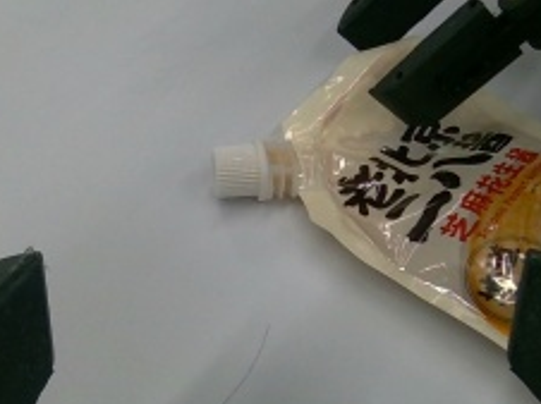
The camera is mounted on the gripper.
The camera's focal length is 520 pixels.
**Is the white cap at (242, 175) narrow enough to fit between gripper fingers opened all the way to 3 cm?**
Yes

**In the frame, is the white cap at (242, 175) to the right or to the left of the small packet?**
Left

